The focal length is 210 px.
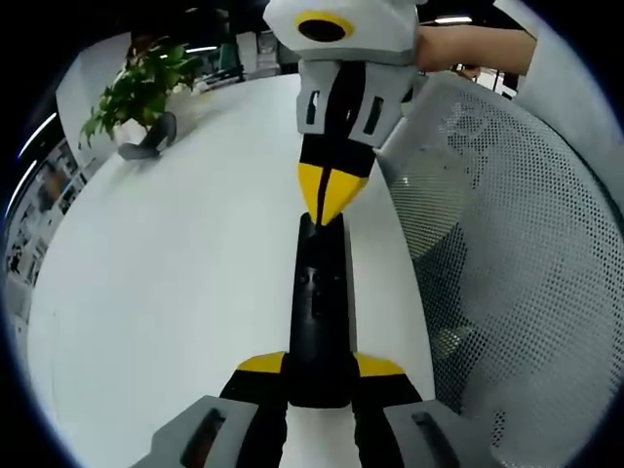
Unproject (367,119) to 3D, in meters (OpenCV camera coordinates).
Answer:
(0.027, -0.081, 0.105)

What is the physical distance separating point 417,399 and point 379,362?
0.111ft

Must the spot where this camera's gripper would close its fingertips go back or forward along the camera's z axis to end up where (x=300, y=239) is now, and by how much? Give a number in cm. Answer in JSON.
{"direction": "forward", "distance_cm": 3.4}

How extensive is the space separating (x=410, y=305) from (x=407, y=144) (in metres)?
0.194

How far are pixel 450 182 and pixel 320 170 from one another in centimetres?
14.5

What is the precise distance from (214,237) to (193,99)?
1.645 ft

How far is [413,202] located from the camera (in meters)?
0.221

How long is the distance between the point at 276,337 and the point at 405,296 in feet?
0.325

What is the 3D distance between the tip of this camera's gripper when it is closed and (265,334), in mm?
39

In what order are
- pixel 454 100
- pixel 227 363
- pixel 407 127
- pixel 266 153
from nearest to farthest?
1. pixel 227 363
2. pixel 454 100
3. pixel 407 127
4. pixel 266 153

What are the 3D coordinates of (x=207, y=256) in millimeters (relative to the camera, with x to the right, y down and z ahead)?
(-107, 5, 169)

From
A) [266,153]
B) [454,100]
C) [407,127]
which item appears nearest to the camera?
[454,100]

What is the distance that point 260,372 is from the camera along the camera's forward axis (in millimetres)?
74

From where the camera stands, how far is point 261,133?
0.320 meters

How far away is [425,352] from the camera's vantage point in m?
0.121

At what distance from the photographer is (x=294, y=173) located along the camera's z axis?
0.236m

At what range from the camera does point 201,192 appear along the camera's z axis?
0.740 ft

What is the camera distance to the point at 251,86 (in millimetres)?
764

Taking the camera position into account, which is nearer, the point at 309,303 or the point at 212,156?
the point at 309,303

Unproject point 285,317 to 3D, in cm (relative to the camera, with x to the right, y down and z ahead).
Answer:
(-2.6, 4.7, 13.9)

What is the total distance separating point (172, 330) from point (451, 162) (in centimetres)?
31.1

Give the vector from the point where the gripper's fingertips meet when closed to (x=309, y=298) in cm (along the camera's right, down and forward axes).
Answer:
(-0.6, -2.0, 0.4)

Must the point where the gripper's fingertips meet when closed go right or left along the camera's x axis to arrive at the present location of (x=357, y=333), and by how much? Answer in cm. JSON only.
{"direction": "right", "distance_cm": 2.6}

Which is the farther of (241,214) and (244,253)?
(241,214)

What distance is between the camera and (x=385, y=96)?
9.3cm

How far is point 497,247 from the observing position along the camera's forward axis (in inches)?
5.26

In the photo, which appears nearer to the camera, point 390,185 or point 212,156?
point 390,185
